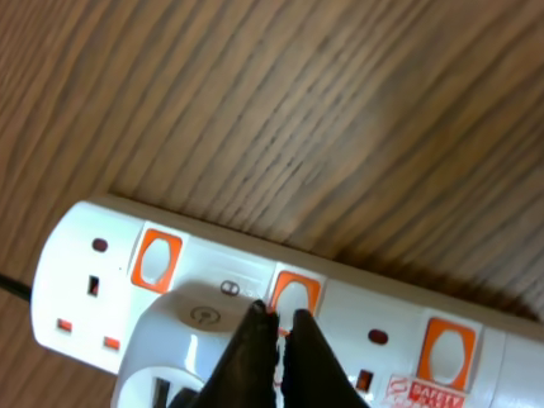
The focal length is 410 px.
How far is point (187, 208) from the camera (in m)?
0.174
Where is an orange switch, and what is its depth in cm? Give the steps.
Position in the image: (449, 345)
Opposite edges: (440, 382), (454, 323)
Size in pixels = √((454 − 440)² + (382 − 323)²) = 61 px
Physical size ≈ 2.0 cm
Distance from the camera = focal length × physical size / size in pixels = 410 × 2.0 / 61 = 13.4 cm
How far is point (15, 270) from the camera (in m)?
0.198
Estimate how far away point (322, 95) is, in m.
0.155
